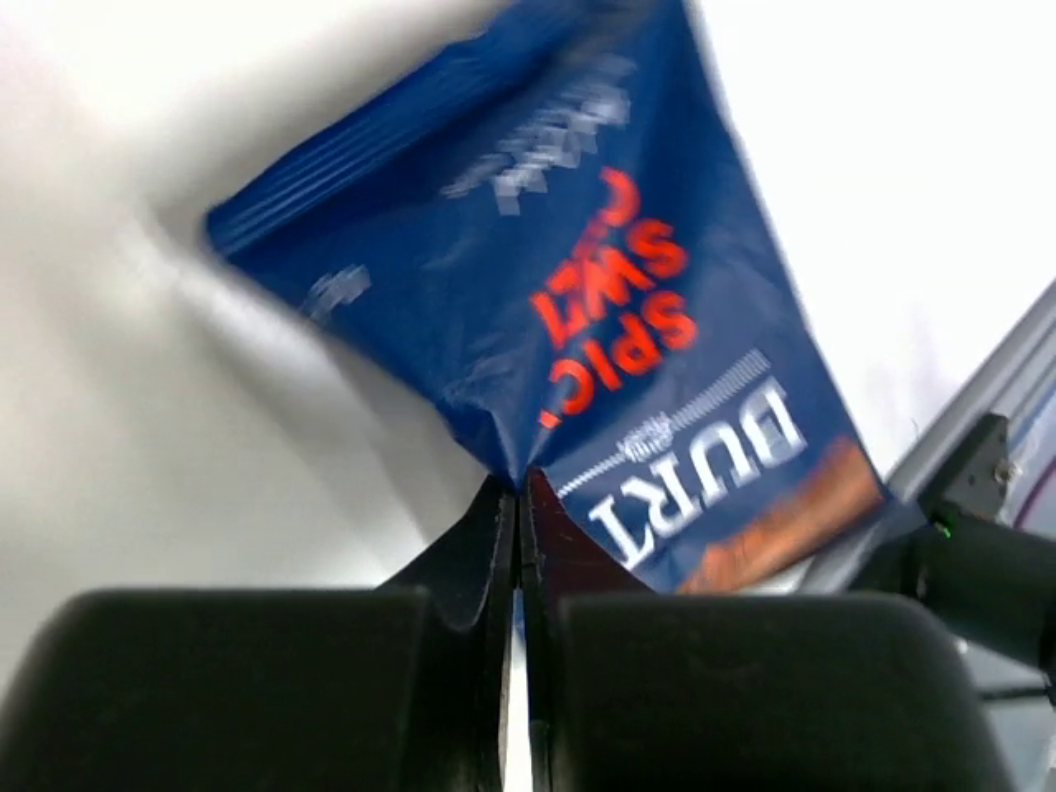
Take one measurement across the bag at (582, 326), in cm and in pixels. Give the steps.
Actual size ≈ 15.3 cm
Edges: (413, 72), (752, 581)
Apparent size = √((752 − 413)² + (581 − 72)²) = 612 px
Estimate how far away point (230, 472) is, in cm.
13.3
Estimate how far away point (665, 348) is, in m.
0.153
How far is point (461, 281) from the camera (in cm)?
12.9
